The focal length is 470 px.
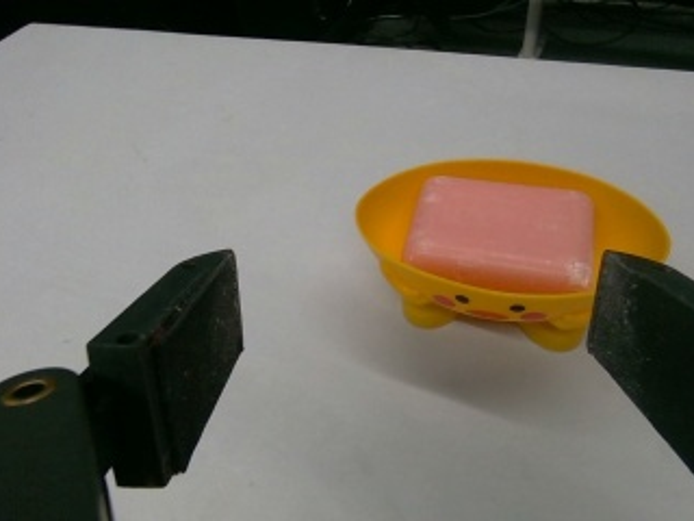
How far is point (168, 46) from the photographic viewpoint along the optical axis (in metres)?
0.47

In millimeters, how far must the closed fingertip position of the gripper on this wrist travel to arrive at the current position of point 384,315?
130

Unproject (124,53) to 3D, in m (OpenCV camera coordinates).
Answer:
(-0.220, -0.206, 0.480)

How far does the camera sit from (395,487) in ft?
0.62

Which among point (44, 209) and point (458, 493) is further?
point (44, 209)

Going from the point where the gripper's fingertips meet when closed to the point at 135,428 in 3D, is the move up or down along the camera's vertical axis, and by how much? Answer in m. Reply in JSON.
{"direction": "down", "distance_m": 0.018}

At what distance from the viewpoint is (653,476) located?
0.17m

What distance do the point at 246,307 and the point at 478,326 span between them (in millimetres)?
123

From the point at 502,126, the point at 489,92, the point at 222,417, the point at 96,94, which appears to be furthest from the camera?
the point at 96,94

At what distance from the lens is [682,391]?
73 millimetres

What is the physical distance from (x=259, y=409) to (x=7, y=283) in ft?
0.65

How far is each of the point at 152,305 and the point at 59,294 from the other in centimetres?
25.7

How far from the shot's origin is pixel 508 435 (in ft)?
0.63

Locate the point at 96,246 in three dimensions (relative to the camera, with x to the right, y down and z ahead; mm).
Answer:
(-160, -9, 312)

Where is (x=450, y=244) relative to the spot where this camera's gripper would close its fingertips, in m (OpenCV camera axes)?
(0.026, -0.013, 0.079)

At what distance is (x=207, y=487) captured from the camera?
0.667 ft

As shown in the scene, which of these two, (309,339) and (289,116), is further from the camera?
(289,116)

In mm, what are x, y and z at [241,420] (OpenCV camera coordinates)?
(-48, 73, 219)

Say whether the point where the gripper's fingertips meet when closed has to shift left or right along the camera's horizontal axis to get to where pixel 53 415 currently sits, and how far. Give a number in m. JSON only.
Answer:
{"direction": "left", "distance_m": 0.052}

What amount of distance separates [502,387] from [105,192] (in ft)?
0.98

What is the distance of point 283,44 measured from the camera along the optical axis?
1.444ft

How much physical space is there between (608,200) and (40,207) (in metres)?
0.36

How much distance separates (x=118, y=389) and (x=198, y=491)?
0.16m

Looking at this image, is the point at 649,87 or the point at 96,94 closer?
the point at 649,87

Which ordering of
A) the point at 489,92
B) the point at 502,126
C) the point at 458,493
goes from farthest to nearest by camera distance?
the point at 489,92 > the point at 502,126 > the point at 458,493

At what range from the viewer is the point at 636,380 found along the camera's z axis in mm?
83

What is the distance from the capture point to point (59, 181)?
1.195 ft
